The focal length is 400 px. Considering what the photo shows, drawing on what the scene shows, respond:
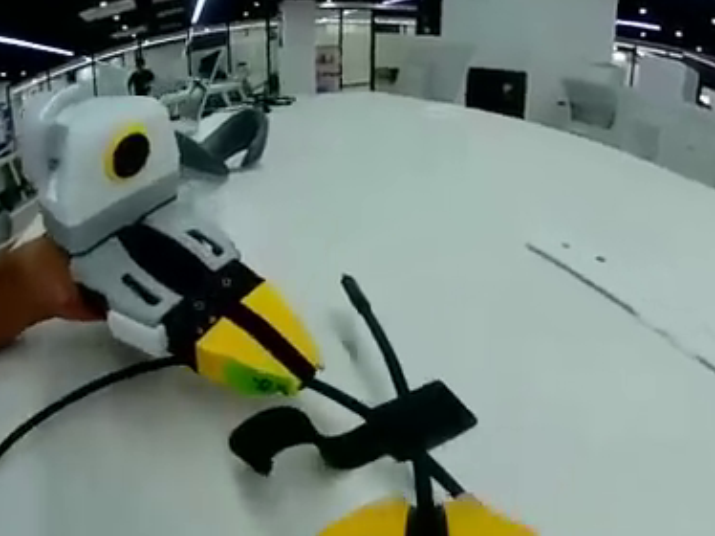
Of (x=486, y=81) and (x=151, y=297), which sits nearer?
(x=151, y=297)

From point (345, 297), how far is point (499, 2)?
2.977 m

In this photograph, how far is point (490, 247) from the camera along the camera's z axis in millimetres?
335

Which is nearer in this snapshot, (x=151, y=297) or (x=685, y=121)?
(x=151, y=297)

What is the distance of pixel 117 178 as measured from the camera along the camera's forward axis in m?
0.167

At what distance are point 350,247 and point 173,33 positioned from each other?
7.060 meters

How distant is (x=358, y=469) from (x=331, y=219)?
279mm

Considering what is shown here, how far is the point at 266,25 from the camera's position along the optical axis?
5.387 metres

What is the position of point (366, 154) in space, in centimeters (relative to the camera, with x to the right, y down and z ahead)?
(1.0, -18.3, 63.2)

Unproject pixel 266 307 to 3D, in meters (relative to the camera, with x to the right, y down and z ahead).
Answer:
(-0.044, 0.018, 0.190)

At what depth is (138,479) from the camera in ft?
0.506

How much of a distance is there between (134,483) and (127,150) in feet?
0.512

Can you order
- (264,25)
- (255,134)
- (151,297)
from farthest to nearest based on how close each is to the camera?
(264,25)
(255,134)
(151,297)

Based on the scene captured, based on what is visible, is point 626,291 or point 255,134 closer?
point 626,291

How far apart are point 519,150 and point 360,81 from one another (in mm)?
6313

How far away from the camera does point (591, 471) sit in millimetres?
142

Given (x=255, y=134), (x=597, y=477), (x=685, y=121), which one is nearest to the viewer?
(x=597, y=477)

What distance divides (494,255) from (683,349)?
171 mm

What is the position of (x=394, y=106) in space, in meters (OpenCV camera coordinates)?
(0.102, -0.511, 1.196)

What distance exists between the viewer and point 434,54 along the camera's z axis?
1.419 meters

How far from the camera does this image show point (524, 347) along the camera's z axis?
0.221 m

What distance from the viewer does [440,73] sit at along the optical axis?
1402 mm

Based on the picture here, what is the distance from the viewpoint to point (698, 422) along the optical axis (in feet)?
0.493
